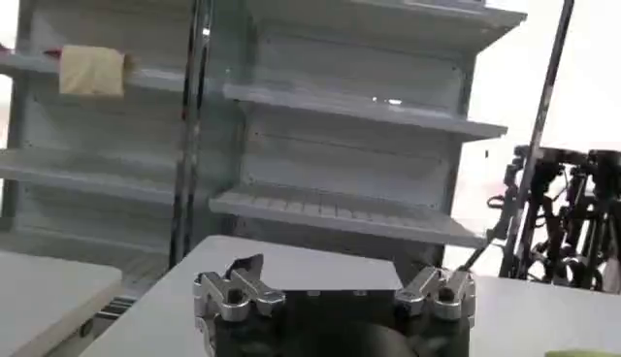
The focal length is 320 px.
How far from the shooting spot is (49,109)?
4.312 feet

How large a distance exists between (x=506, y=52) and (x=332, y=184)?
1097 mm

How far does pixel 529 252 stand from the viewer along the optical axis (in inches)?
43.27

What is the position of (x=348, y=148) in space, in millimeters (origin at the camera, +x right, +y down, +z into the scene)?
(166, -125, 1330)

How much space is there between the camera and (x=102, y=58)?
3.159 ft

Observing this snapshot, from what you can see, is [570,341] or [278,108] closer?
[570,341]

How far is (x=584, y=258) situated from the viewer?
117.2 centimetres

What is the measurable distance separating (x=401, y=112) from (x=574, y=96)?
4.085 ft

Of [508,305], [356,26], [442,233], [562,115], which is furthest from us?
[562,115]

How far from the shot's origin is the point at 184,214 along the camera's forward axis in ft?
2.963

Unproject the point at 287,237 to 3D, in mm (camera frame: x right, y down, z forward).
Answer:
(-88, 243, 1339)

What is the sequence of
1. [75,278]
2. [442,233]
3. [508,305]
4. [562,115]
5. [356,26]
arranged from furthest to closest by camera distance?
[562,115], [356,26], [442,233], [508,305], [75,278]

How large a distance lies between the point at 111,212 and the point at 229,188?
527 mm

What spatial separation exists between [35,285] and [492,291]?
1.922 feet

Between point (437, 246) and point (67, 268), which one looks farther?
point (437, 246)

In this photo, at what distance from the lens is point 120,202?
1284mm

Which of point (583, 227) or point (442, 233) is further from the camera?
point (583, 227)

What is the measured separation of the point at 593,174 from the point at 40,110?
2.208 metres

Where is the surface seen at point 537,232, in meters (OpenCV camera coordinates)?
(0.853, 0.199, 1.186)

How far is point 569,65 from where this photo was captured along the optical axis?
5.180ft

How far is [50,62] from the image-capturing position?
39.38 inches

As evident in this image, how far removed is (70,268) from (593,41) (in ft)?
7.224

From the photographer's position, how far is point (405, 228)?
3.323ft
